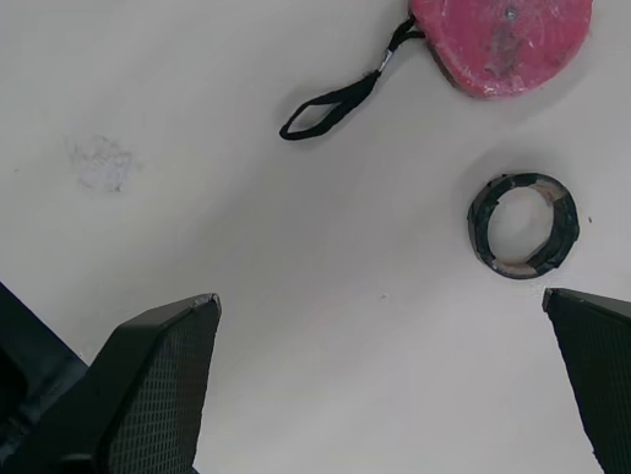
Quick one: depth of the tape roll seen at (523, 227)? Give it in cm. Return JSON.
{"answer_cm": 20.4}
the depth at the surface at (420, 418)? Give it in cm. Return JSON.
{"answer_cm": 21.9}
Given the surface at (496, 285) and the surface at (533, 15), return the one closer to the camera. Return JSON.
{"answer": "surface at (533, 15)"}
Determine whether the surface at (428, 387) or the surface at (510, 188) is closer to the camera. Return JSON.
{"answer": "surface at (510, 188)"}
Work out how far the tape roll seen at (523, 227) is from the surface at (496, 285). Give it in cm. Return JSON.
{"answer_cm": 2.8}
Distance, the surface at (533, 15) to the surface at (297, 180)? Give it in cm. Return JSON.
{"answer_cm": 10.9}
The surface at (270, 75) closer than 30 centimeters to the lens? Return JSON.
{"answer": true}
What's the depth to the surface at (297, 180)? Give it in cm. Return JSON.
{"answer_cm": 20.5}
